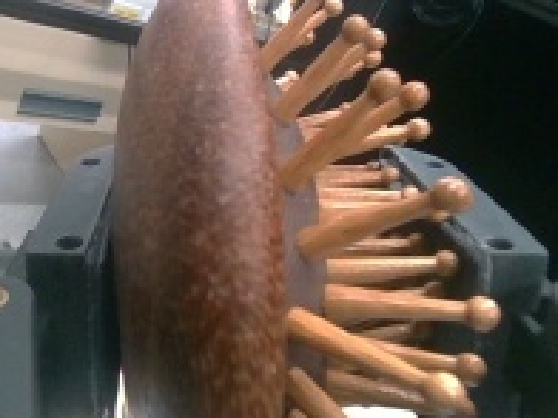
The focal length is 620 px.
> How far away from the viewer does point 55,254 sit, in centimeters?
Approximately 7.9 cm
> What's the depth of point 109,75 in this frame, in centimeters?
Approximately 145.2 cm
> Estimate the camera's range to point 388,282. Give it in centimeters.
Approximately 9.4 cm
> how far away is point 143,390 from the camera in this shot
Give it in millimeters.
Approximately 73 mm
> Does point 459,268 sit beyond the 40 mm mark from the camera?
Yes
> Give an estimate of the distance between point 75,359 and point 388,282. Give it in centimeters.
Approximately 4.6 cm
